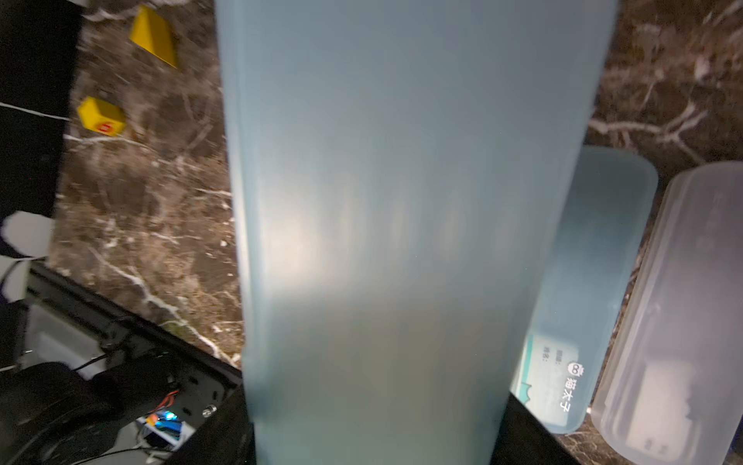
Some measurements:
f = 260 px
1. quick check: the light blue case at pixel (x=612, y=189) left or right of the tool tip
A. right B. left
A
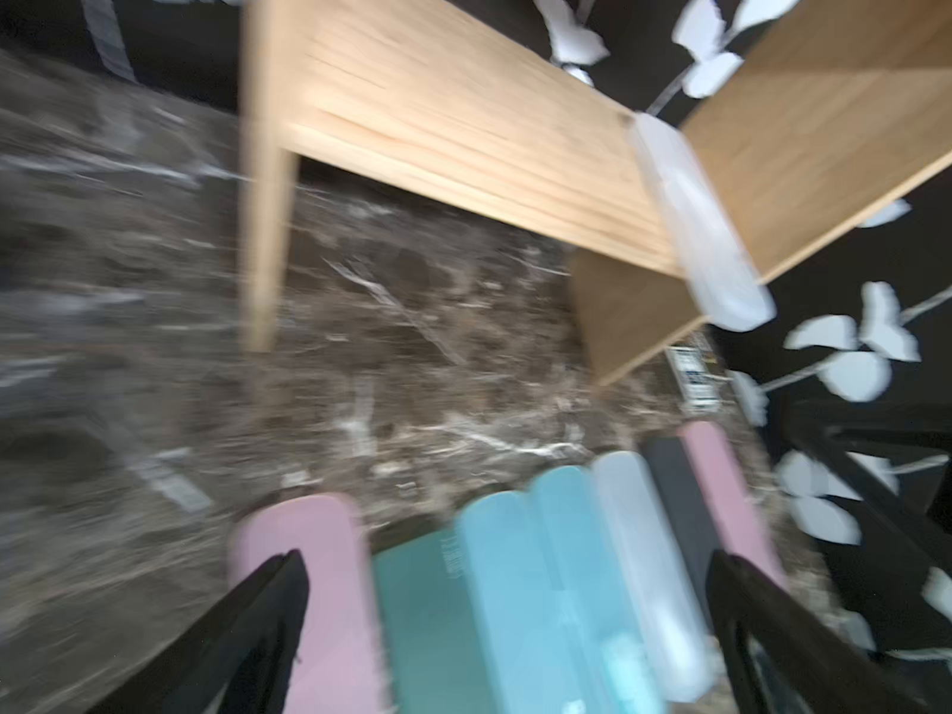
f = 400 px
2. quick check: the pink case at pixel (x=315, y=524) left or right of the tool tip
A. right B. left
B
